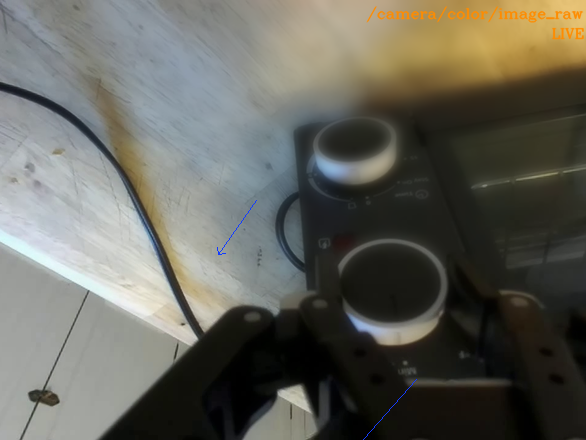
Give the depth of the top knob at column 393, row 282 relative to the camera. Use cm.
About 15.9 cm.
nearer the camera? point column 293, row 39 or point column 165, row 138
Point column 293, row 39.
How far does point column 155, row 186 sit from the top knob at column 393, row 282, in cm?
About 22.4 cm.
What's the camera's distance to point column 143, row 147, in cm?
About 31.1 cm.
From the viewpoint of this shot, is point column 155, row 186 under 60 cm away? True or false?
True.
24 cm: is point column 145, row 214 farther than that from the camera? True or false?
True.
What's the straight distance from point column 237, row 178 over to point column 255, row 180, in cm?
About 1.3 cm.
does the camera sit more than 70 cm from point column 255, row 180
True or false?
False.
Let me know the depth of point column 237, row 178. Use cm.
About 32.6 cm.
